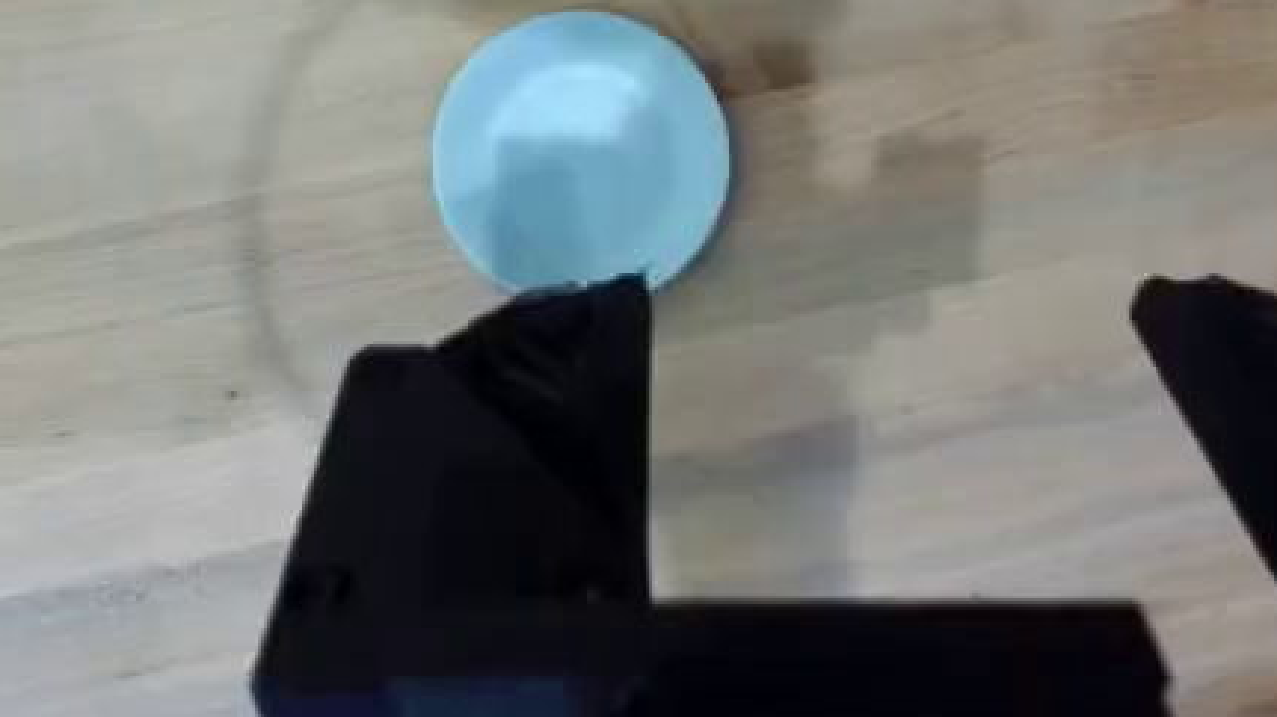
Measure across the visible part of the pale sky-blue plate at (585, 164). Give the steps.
True span ≈ 11.6 cm
Edge pixels: (430, 158), (729, 145)
Span in pixels = √((729 − 430)² + (158 − 145)²) = 299 px
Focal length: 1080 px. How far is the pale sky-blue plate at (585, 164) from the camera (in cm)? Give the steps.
Depth = focal length × true span ÷ span in pixels = 1080 × 11.6 ÷ 299 = 41.9 cm
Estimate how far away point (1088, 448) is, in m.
0.452
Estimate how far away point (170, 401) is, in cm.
42.9
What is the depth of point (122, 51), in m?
0.411
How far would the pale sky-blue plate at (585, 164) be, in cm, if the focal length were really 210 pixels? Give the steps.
Depth = focal length × true span ÷ span in pixels = 210 × 11.6 ÷ 299 = 8.1 cm
